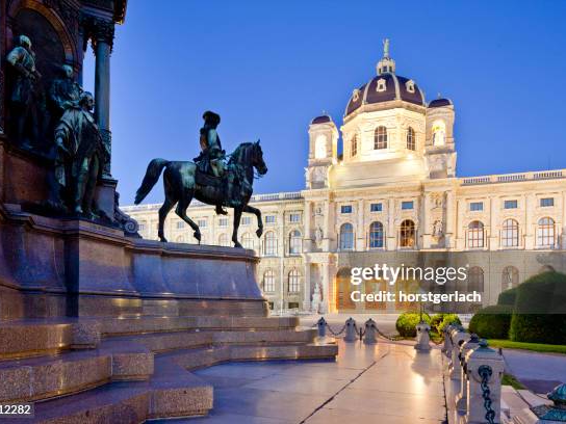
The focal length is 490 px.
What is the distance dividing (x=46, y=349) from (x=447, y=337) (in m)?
10.2

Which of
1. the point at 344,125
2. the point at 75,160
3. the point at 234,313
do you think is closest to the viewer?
the point at 75,160

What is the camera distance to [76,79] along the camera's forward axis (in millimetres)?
9428

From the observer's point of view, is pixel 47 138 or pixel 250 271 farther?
pixel 250 271

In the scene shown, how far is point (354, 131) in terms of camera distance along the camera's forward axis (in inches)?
2598

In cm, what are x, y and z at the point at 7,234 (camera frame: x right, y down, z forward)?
(-350, 28, 615)

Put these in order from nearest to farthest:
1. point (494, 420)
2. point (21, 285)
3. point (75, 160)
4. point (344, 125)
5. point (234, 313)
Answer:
1. point (494, 420)
2. point (21, 285)
3. point (75, 160)
4. point (234, 313)
5. point (344, 125)

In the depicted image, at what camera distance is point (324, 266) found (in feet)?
190

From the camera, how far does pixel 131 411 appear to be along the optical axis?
399cm

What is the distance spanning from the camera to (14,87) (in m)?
7.13

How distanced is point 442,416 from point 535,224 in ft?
174

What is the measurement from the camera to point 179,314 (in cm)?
918

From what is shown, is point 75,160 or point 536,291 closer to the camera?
point 75,160

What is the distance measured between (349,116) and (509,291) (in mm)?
45077

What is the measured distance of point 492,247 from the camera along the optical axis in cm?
5269

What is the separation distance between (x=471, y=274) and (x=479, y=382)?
52437 mm

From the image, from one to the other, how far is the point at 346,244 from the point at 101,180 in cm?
5099

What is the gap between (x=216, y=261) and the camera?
10330 mm

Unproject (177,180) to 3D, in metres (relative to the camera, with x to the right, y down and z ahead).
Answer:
(-2.30, -0.69, 10.57)

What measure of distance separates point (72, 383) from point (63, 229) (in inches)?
137

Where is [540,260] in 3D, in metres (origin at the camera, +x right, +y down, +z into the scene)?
(26.67, 5.01, 50.40)

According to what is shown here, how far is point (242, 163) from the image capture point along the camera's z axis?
450 inches
